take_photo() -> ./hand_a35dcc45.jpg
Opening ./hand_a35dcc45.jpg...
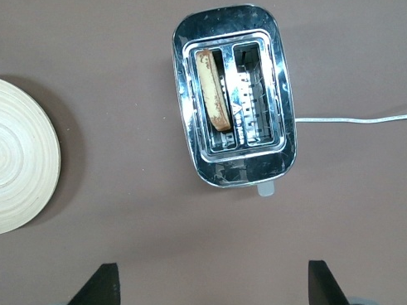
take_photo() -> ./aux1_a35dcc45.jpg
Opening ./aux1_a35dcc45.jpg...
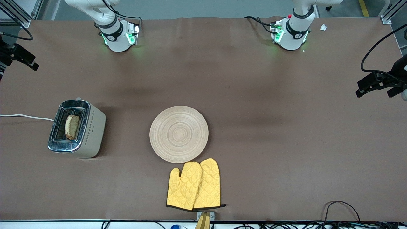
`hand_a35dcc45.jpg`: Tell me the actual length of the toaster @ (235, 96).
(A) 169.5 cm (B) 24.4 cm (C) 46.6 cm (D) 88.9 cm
(B)
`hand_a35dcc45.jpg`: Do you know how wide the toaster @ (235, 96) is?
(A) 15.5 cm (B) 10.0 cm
(A)
